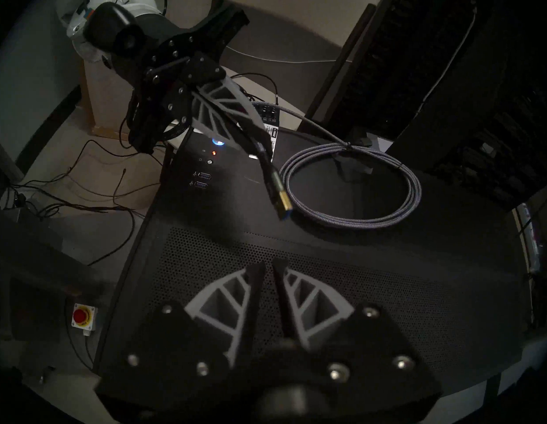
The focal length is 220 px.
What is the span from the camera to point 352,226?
246mm

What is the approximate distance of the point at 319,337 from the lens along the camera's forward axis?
0.217 feet

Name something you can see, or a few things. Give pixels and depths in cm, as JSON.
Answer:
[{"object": "red emergency-stop button", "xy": [83, 315], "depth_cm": 52.1}]

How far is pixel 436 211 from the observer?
0.304m

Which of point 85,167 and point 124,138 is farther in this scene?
point 124,138

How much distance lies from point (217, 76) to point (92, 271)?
717 millimetres

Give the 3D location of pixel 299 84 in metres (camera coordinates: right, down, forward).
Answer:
(0.135, -0.649, 1.036)

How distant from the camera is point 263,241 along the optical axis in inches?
8.74

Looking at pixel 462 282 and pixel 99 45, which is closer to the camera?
pixel 99 45

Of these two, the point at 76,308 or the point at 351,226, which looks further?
the point at 76,308

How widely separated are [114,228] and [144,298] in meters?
0.751

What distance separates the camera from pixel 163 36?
134 mm

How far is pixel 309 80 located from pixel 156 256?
1117 millimetres

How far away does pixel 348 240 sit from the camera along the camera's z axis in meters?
0.246

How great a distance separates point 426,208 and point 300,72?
0.971 metres

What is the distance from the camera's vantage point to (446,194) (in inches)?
12.98

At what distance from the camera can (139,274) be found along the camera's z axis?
180 mm

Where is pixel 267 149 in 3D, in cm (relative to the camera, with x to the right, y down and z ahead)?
(-0.4, -4.5, 15.0)
